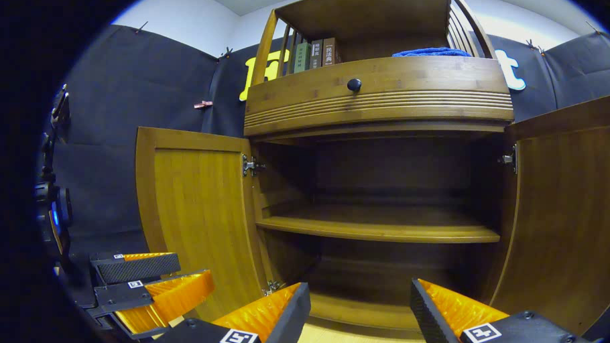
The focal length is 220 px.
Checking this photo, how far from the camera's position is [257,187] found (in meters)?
0.506

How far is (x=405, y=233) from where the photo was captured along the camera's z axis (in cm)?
35.9

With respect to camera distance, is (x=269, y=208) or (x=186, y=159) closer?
(x=186, y=159)

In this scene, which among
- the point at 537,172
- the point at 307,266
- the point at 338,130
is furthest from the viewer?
the point at 307,266

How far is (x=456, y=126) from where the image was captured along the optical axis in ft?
0.954

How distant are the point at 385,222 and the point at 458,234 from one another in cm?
16.9

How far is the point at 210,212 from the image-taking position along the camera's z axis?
0.380 meters

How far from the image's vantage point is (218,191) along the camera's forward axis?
0.404 meters

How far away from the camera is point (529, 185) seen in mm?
181

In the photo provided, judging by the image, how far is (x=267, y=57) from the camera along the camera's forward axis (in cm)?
53.1

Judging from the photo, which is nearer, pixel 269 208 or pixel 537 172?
pixel 537 172

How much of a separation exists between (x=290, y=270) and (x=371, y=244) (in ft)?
1.044

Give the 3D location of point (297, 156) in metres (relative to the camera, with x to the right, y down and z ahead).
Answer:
(-0.025, -0.053, 0.664)

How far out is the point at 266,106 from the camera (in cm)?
46.2

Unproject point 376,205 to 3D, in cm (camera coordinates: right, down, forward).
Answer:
(21.4, 11.6, 61.6)

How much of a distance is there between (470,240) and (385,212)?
260 millimetres

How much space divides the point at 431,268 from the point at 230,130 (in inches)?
45.29
